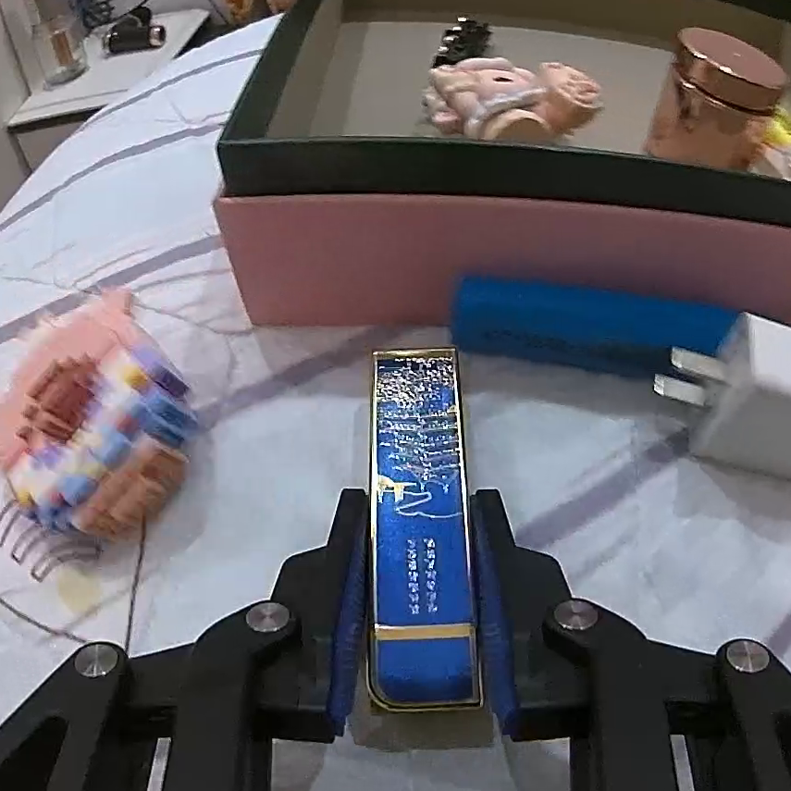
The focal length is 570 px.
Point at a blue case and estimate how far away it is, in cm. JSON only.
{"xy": [425, 651], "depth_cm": 9.5}
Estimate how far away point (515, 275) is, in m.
0.141
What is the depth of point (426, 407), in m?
0.123
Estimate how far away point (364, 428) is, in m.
0.138
